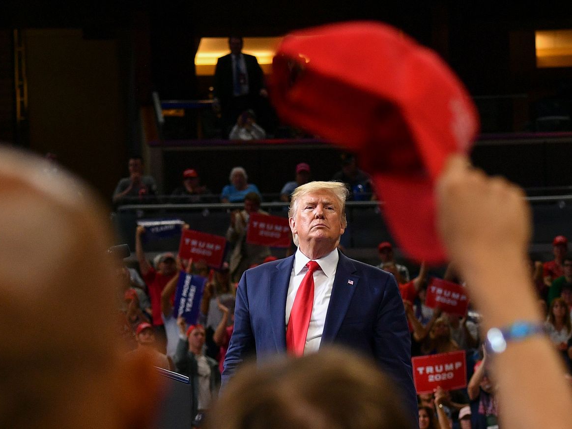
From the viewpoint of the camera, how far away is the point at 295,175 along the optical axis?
82.4 feet

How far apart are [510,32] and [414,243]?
36.5 m

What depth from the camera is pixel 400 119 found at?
184 centimetres

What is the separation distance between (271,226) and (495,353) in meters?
16.2

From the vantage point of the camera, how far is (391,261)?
1809cm

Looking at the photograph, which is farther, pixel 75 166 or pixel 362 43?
pixel 75 166

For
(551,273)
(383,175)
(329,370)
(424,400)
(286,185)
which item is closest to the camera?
(329,370)

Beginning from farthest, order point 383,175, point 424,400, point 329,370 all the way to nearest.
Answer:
point 424,400
point 383,175
point 329,370

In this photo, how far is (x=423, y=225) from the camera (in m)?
1.80

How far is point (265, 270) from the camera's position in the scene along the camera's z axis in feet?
24.2

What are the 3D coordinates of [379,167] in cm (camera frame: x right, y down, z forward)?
(9, -5, 191)

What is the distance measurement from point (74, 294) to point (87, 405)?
3.5 inches

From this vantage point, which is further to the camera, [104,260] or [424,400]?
[424,400]

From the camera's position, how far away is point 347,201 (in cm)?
2109

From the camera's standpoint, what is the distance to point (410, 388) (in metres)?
6.95

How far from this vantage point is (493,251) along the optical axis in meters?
1.62

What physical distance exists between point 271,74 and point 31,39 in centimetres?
3431

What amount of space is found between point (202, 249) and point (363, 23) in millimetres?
14928

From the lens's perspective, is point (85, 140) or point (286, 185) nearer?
point (286, 185)

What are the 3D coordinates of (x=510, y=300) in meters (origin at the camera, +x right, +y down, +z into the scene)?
(0.20, 0.07, 1.64)

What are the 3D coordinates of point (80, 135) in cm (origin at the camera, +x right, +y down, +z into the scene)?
(-396, -152, 3644)

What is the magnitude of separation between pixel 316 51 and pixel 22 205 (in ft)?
2.03

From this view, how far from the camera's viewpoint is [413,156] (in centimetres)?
187
